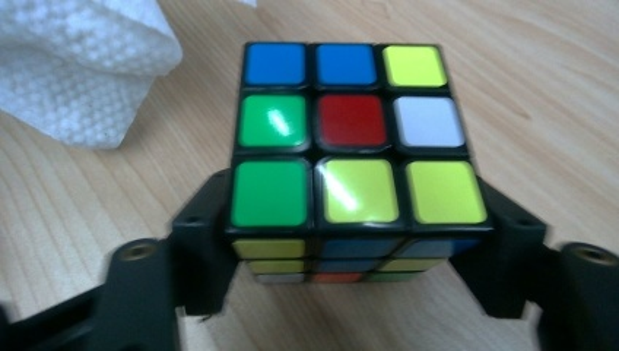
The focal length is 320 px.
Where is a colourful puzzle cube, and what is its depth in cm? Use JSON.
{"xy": [358, 208], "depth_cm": 5.8}
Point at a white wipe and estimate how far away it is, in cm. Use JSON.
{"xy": [86, 48], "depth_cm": 9.5}
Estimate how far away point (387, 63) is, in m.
0.074
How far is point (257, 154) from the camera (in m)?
0.063
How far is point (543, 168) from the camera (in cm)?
13.8
